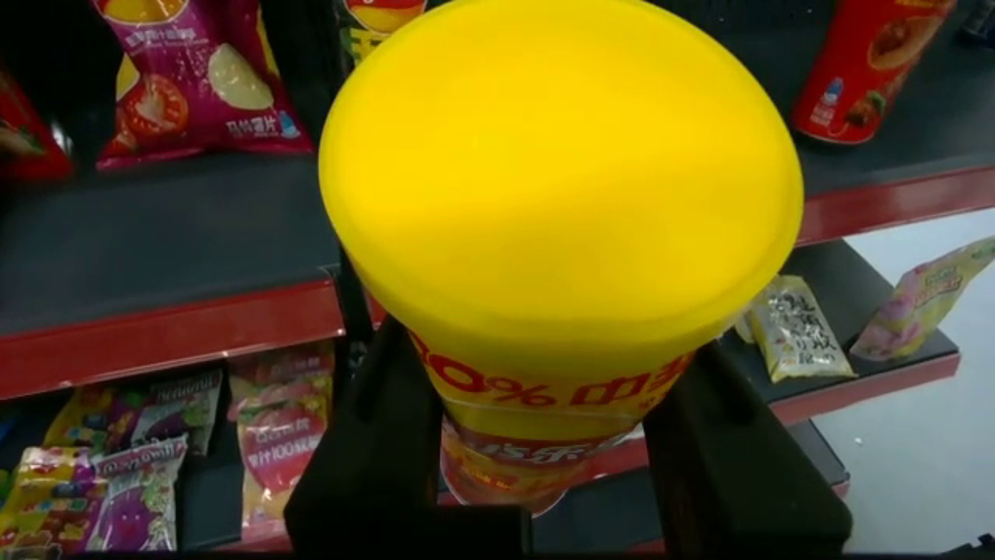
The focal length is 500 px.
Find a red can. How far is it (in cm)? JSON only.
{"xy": [882, 30], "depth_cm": 36.3}
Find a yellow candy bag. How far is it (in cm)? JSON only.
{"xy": [930, 287], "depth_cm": 70.4}
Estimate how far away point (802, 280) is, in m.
0.86
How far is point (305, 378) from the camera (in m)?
0.71
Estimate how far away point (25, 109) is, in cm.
39.8
